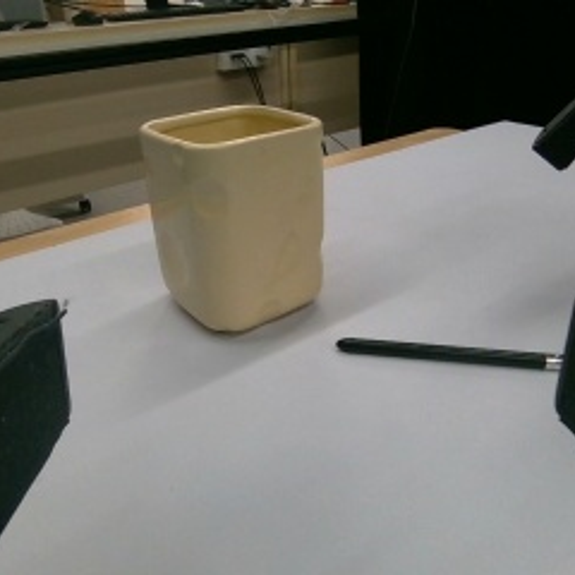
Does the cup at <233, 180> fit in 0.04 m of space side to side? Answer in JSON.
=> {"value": false}
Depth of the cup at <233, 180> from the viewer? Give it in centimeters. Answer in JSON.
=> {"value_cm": 24.6}
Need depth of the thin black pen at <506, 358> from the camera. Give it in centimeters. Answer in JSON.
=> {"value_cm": 25.6}
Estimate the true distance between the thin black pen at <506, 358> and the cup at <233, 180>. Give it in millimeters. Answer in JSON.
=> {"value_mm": 160}
